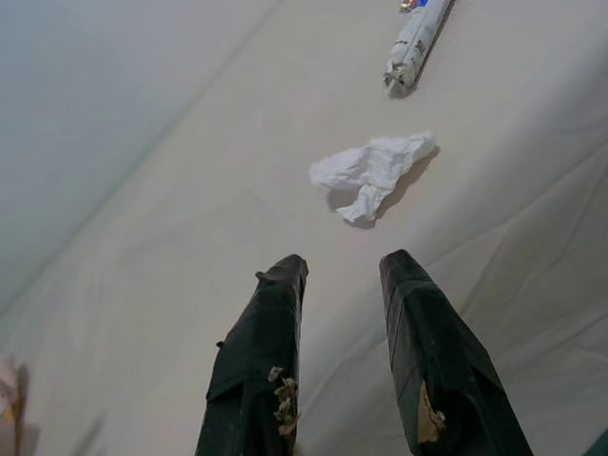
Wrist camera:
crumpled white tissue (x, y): column 371, row 169
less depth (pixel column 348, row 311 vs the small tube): Pixel column 348, row 311
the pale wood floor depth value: No pale wood floor in this image
